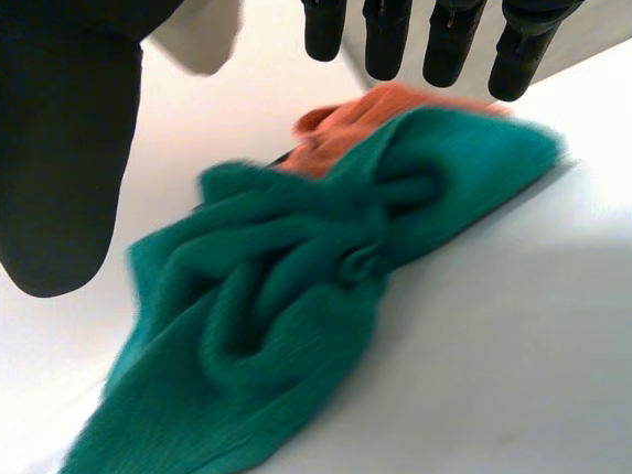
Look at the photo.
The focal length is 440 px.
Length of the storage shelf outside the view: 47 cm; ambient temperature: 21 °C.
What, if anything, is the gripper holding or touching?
The gripper does not appear to be holding or touching anything.
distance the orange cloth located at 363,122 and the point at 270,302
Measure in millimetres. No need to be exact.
226
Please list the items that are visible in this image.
Two cloths, black gripper fingers, white surface
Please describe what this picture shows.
A crumpled green cloth lies with an orange cloth behind it on a white surface, with black gripper parts visible at the top and left.
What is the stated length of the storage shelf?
47 cm
